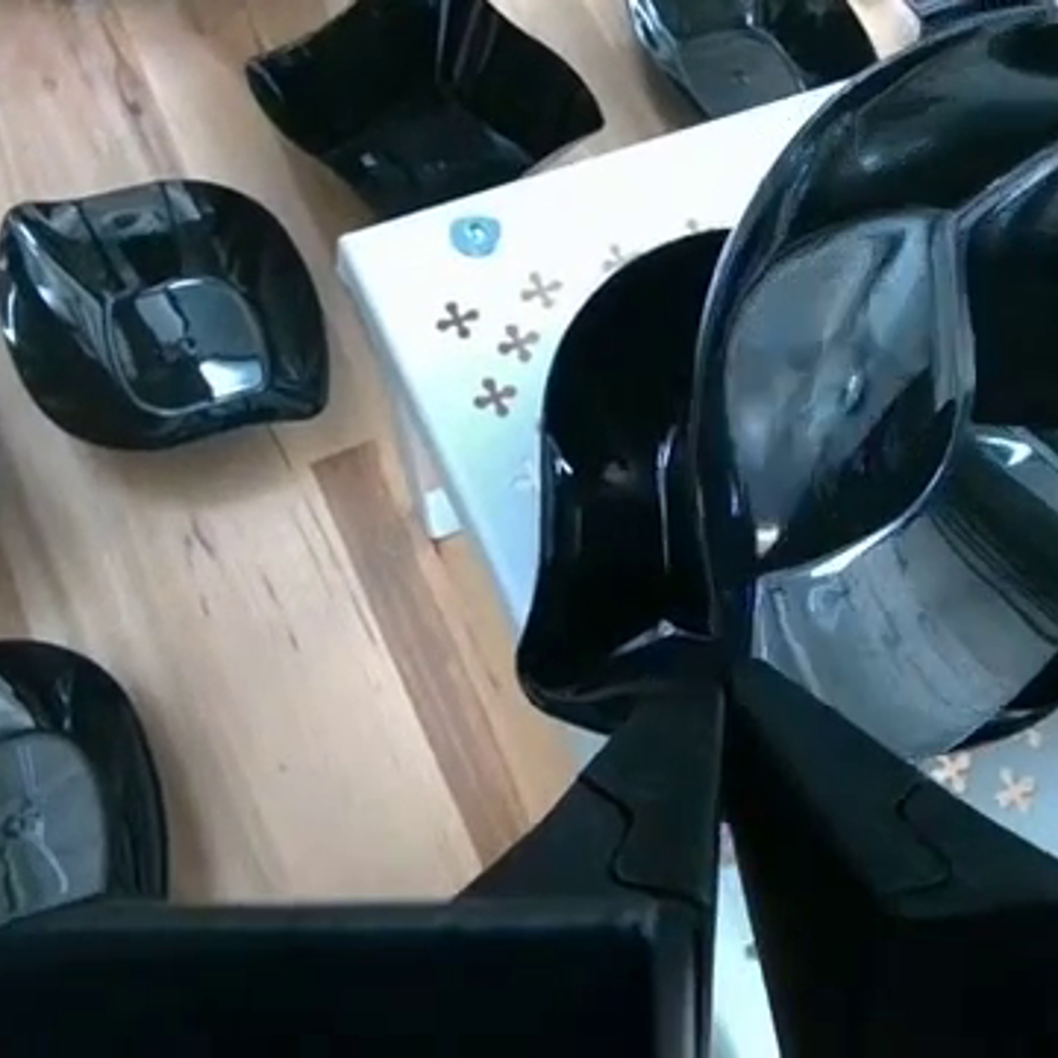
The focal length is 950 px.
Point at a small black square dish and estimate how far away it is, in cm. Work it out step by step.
Position in the image: (157, 292)
Edges: (6, 340), (314, 290)
Apparent size = √((314 − 6)² + (340 − 290)²) = 312 px
True size ≈ 8.4 cm
Distance from the camera = focal length × true size ÷ apparent size = 950 × 8.4 ÷ 312 = 25.6 cm
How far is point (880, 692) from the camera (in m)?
0.13
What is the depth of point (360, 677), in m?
0.28
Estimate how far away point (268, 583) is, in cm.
28.0
